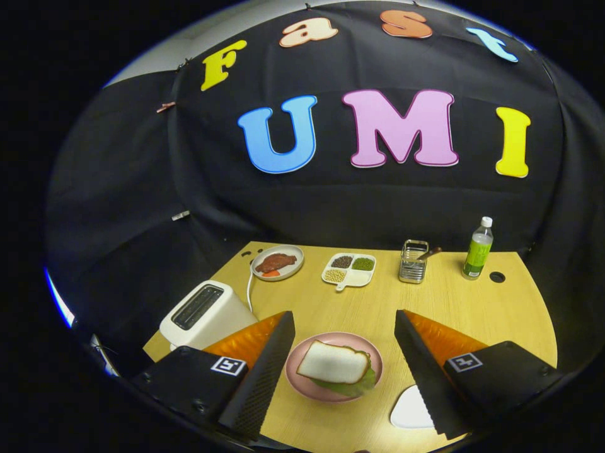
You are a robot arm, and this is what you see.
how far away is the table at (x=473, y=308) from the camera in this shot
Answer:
340 mm
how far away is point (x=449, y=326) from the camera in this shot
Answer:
330 mm
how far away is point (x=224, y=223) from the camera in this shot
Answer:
1039 mm
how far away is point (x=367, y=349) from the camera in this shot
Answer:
332 mm
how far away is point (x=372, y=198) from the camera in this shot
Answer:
666 mm
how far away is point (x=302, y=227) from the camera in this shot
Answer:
860 mm
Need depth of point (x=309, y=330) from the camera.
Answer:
448 mm
